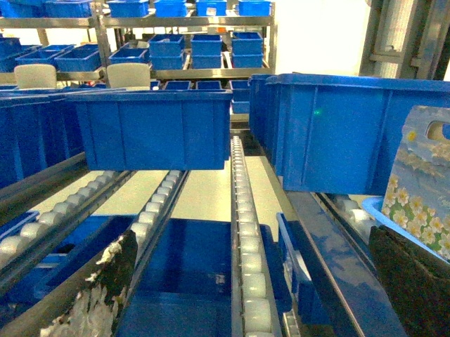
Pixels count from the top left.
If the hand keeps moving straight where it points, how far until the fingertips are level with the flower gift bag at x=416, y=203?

roughly 6.6 in

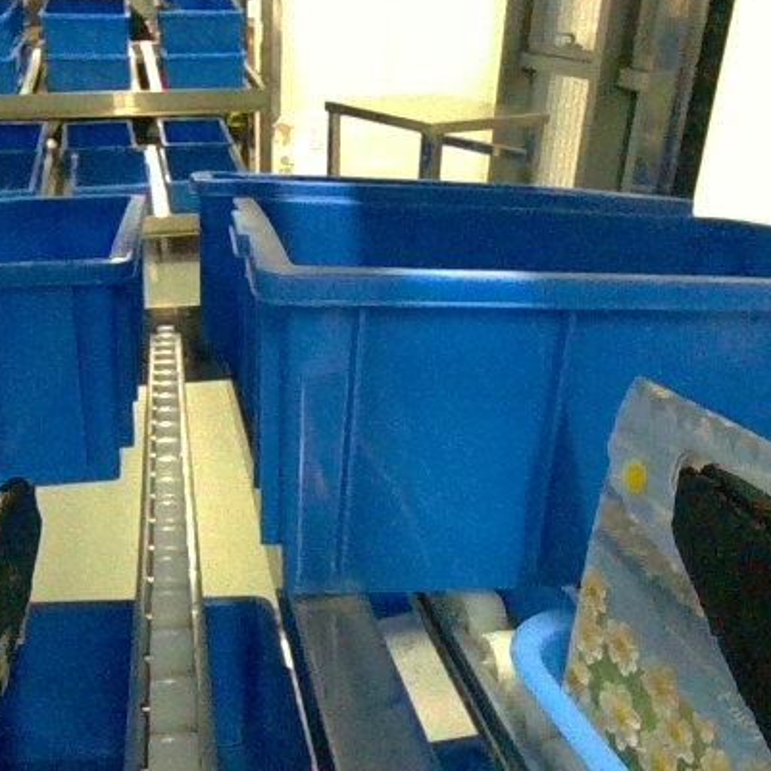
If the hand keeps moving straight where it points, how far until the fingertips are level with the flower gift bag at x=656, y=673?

roughly 4.0 in

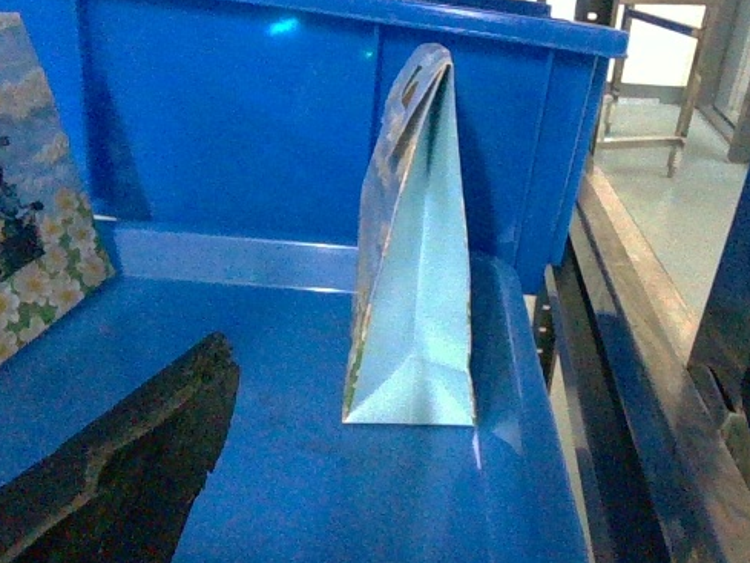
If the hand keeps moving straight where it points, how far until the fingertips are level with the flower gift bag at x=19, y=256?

roughly 6.7 in

